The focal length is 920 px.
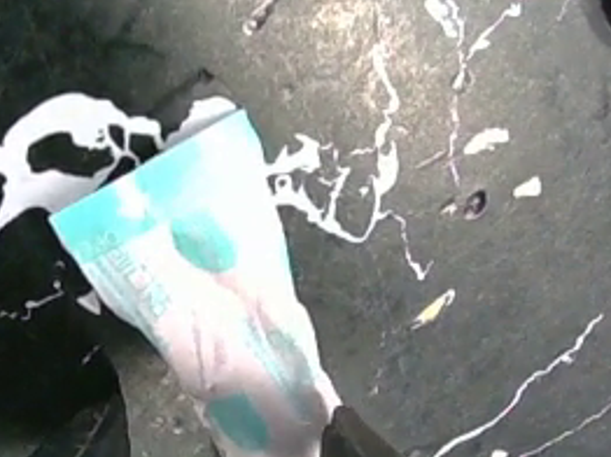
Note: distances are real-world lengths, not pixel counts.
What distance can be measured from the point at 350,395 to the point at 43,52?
2.98 inches

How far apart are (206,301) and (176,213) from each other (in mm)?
15

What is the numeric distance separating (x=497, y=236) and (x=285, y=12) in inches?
2.02

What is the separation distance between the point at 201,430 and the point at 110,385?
0.059ft

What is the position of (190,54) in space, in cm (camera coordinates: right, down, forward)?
(-1.6, -2.3, 12.6)

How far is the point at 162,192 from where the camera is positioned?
0.128 m

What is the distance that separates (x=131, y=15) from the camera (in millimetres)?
122

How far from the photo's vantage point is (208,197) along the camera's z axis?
0.429 ft

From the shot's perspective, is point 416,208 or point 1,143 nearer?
point 1,143

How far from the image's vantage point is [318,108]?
0.441 ft

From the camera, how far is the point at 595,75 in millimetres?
145

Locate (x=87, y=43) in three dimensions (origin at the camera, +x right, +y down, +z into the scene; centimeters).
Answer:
(-2.9, -2.4, 12.2)

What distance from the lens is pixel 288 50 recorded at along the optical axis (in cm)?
13.0

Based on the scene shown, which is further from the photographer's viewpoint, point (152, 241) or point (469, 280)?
point (469, 280)

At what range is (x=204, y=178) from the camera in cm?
13.0

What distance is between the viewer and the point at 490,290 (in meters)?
0.155

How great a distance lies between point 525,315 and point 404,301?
0.023m

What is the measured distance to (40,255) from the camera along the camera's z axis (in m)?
0.131

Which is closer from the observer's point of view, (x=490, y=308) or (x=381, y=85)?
(x=381, y=85)

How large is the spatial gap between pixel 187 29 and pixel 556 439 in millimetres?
103

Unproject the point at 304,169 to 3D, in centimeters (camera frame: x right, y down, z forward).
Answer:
(0.0, -0.9, 13.7)
